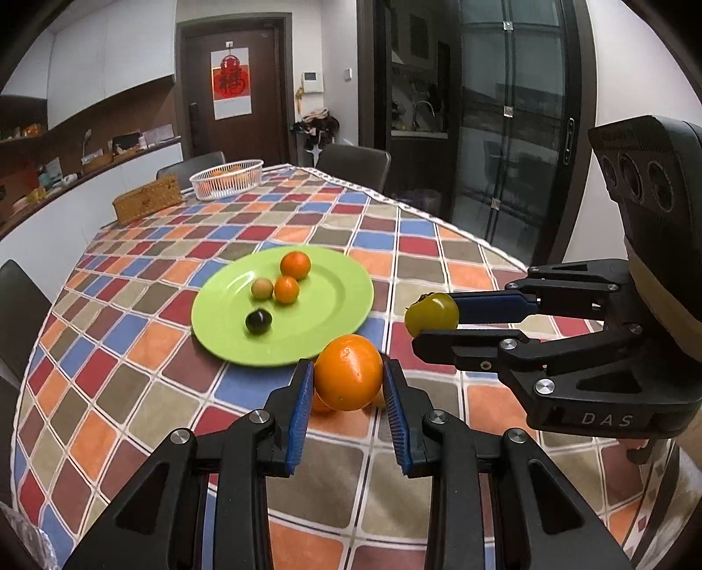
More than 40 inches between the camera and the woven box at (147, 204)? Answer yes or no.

No.

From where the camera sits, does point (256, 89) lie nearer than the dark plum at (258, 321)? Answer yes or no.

No.

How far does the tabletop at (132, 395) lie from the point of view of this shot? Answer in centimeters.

20.5

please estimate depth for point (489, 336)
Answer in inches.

4.1

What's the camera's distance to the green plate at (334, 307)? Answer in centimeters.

30.8

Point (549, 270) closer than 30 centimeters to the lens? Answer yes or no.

Yes.

